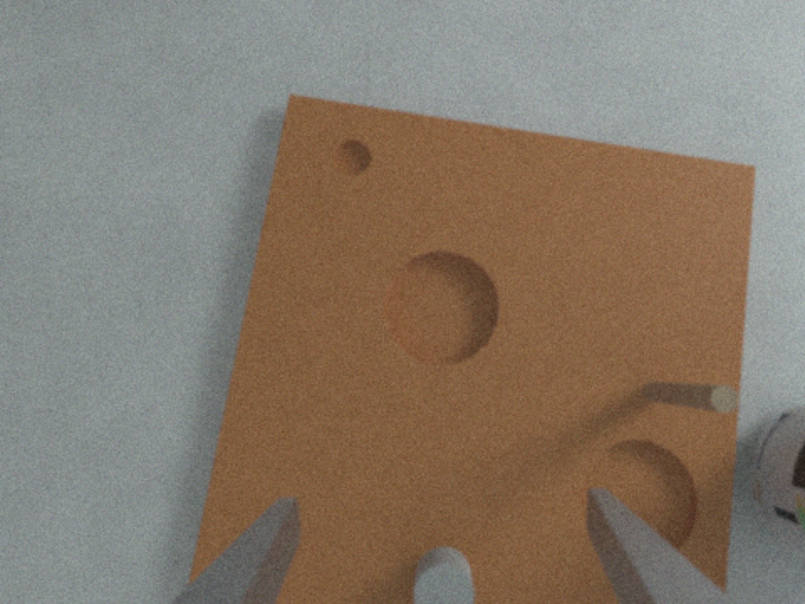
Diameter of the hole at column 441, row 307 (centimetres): 4.9 centimeters
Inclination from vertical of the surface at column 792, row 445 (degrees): 0 degrees
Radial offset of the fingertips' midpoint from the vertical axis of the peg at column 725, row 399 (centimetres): 9.1 centimeters
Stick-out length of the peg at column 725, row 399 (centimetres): 5.3 centimeters
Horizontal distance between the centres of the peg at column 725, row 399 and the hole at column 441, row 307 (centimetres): 9.5 centimeters
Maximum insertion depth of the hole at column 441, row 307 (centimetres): 0.8 centimeters
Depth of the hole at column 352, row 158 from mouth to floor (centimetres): 0.4 centimeters
